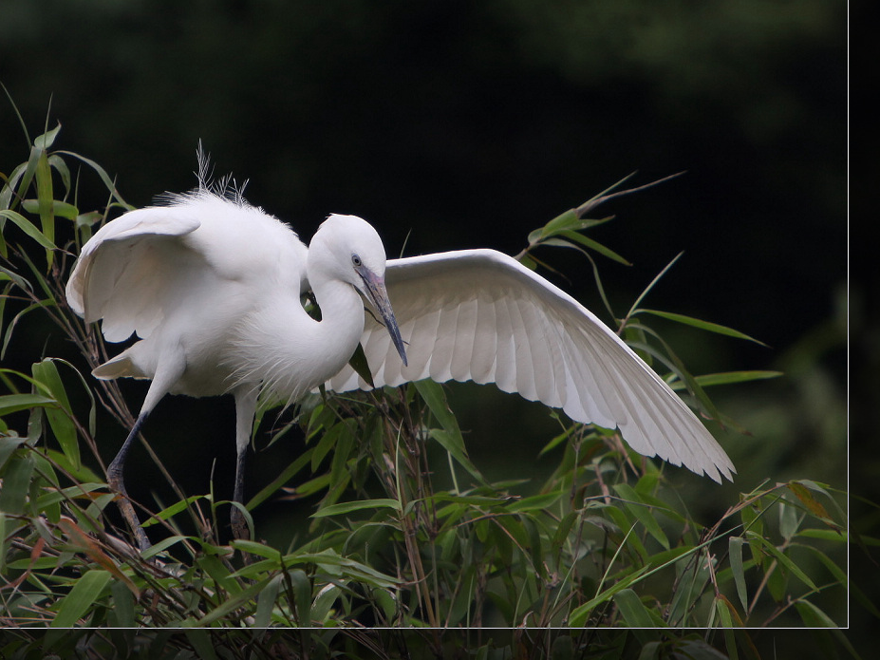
From the viewpoint of this photo, the white egret at pixel <275, 347> is 5 feet away.
